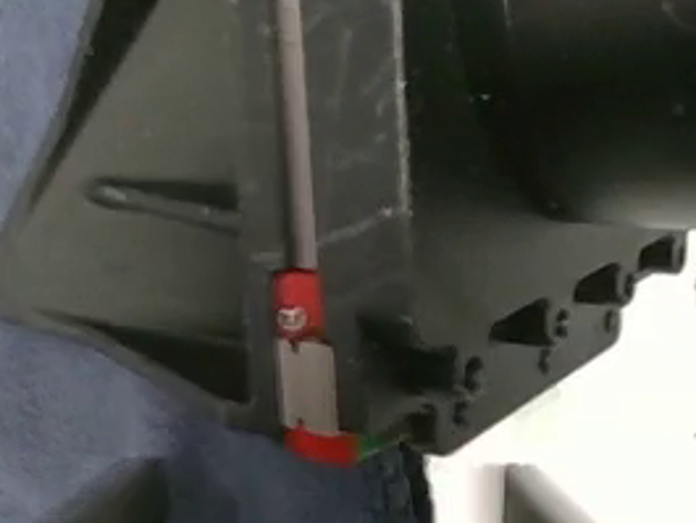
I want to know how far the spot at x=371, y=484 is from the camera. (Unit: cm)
Its depth is about 13.7 centimetres.
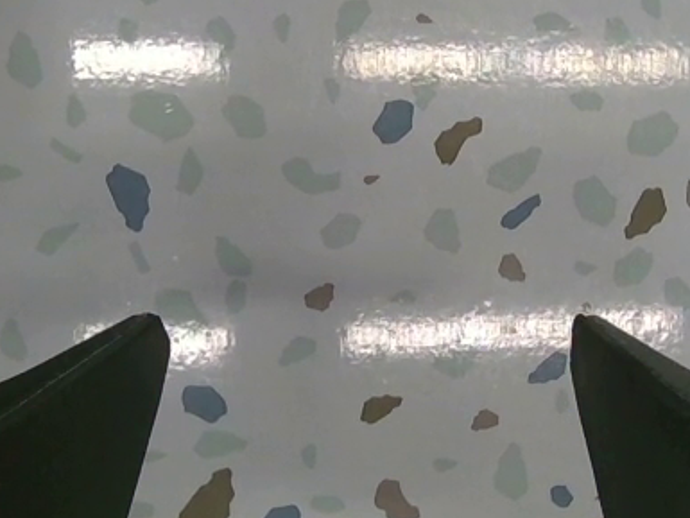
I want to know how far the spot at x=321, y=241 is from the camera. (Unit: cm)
Its depth is about 23.6 centimetres.
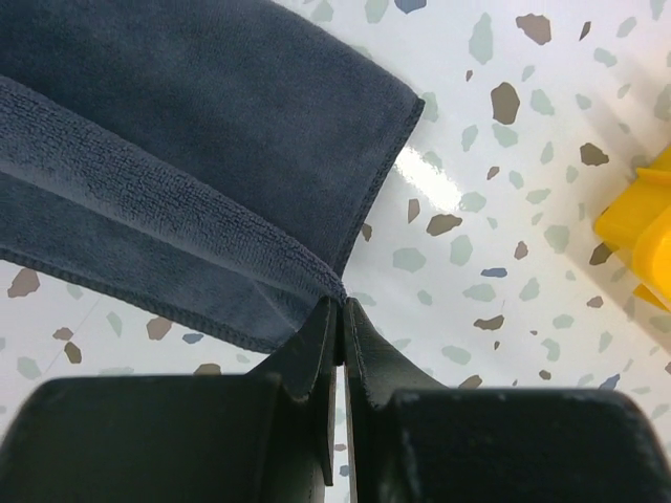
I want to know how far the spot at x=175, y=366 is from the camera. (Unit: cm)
Its depth is about 24.1 centimetres.
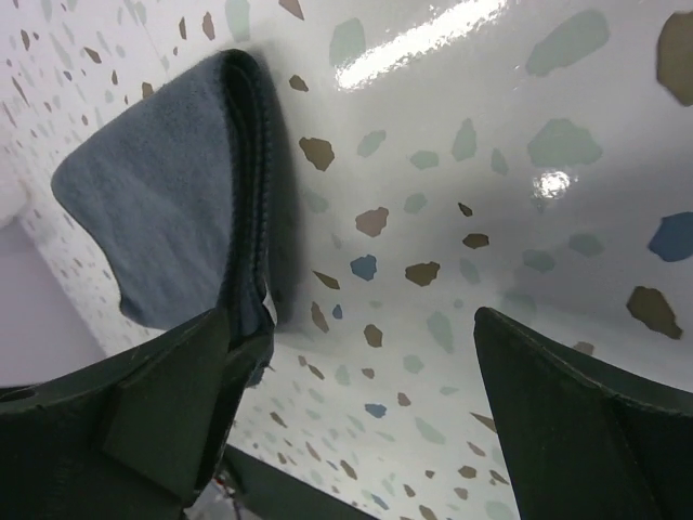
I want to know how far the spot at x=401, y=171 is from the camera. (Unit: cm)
Its depth is about 16.3 centimetres.
